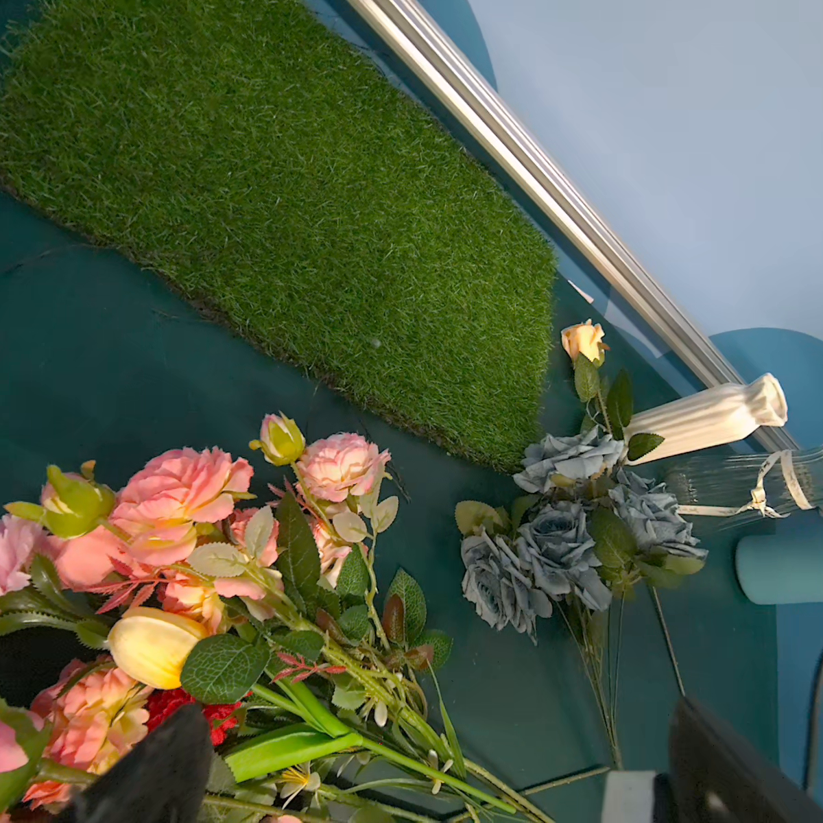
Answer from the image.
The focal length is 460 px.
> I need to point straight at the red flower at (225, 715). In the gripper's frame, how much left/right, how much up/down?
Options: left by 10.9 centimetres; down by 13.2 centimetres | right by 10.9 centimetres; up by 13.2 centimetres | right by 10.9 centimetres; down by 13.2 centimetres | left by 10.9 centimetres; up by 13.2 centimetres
left by 10.9 centimetres; down by 13.2 centimetres
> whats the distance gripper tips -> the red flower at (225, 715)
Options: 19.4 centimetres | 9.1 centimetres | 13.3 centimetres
19.4 centimetres
